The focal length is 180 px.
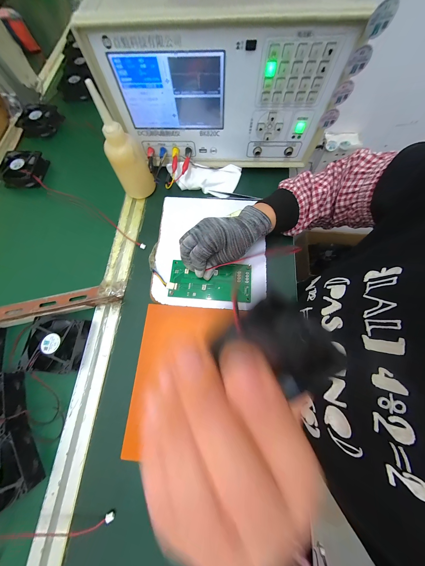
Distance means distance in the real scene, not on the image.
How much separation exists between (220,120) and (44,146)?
1.460ft

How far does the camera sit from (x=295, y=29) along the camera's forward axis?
20.9 cm

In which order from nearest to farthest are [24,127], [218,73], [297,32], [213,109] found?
1. [297,32]
2. [218,73]
3. [213,109]
4. [24,127]

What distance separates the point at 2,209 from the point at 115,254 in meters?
0.31

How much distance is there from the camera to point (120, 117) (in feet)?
0.99

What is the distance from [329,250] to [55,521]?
3.767ft

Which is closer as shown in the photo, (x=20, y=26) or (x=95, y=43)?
(x=95, y=43)

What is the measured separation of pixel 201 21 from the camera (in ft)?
0.68

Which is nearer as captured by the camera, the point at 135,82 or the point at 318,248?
the point at 135,82

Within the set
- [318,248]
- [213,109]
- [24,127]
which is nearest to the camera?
[213,109]

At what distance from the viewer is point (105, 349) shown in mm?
289

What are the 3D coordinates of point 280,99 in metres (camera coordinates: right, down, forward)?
(0.101, -0.276, 0.271)

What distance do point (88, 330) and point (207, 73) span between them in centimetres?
42.7

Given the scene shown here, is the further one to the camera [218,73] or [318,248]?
[318,248]

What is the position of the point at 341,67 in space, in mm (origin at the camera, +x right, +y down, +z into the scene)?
(166, -278, 232)

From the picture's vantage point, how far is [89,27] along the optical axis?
0.702 feet

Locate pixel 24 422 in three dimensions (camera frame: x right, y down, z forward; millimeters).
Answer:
(-273, 203, 261)

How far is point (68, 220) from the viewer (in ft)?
1.51

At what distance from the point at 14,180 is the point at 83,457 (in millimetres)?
539

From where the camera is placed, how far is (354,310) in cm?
19.7

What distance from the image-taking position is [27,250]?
0.43 metres

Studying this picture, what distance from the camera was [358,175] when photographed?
260 mm

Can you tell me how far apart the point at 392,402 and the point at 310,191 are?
28.8 cm
